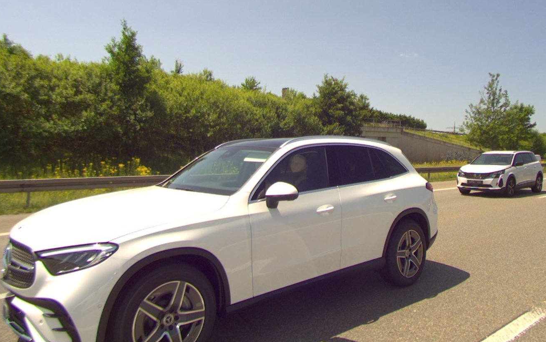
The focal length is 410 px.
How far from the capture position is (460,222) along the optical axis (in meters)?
8.67

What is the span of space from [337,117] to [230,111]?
986 centimetres

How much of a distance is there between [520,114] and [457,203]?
1809 inches

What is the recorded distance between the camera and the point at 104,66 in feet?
70.9

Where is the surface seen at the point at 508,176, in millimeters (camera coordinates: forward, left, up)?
(14064, -8184, -175)

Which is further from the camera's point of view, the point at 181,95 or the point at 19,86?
the point at 181,95

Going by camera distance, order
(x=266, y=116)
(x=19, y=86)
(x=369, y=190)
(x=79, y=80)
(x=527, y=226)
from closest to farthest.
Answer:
(x=369, y=190) < (x=527, y=226) < (x=19, y=86) < (x=79, y=80) < (x=266, y=116)

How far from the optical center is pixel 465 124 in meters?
46.4

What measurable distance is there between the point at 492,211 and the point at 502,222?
178cm

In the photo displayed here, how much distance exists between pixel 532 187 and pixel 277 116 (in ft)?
52.4

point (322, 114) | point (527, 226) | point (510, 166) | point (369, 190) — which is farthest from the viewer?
point (322, 114)

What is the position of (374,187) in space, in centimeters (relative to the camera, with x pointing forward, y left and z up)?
(431, -108, -17)

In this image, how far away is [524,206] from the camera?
11.3 meters

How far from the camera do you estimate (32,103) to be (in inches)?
770

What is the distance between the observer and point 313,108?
29.2 meters

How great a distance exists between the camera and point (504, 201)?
12.4 metres

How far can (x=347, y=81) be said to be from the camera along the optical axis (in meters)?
32.7

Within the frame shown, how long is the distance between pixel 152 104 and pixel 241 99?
6.61 metres

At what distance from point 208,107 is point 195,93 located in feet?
3.55

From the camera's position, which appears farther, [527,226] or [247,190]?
[527,226]

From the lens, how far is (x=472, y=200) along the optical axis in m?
12.9

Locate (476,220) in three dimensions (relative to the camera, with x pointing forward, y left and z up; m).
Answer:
(9.05, -4.53, -1.04)

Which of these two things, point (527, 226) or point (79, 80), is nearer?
point (527, 226)
